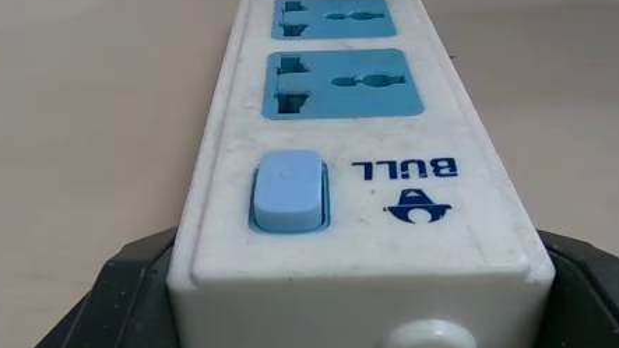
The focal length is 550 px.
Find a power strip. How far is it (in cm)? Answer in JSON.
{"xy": [357, 234], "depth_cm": 8.4}
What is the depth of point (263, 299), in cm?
8.0
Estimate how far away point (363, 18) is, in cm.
15.4
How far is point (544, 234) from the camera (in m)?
0.087
